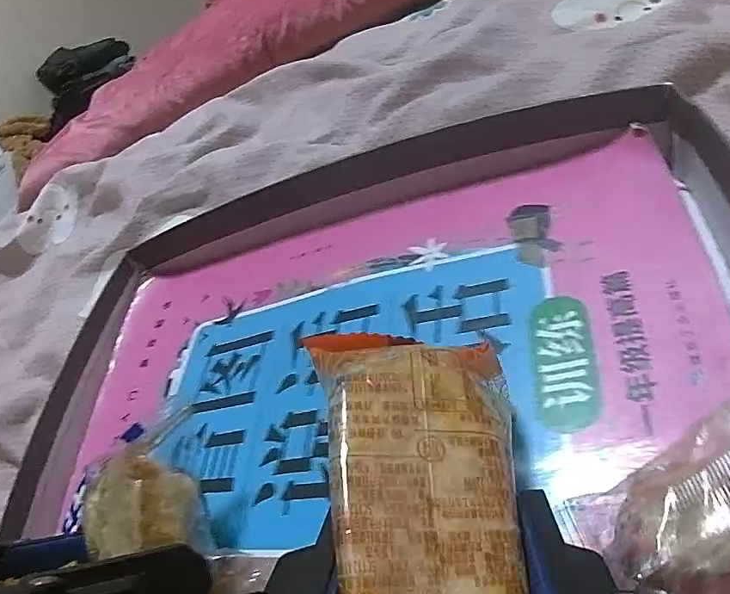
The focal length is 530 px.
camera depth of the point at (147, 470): 5.8 in
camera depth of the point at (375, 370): 4.4 in
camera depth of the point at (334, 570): 3.4 in
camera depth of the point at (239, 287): 10.2 in
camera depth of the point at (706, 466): 3.1 in
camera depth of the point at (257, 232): 10.8 in
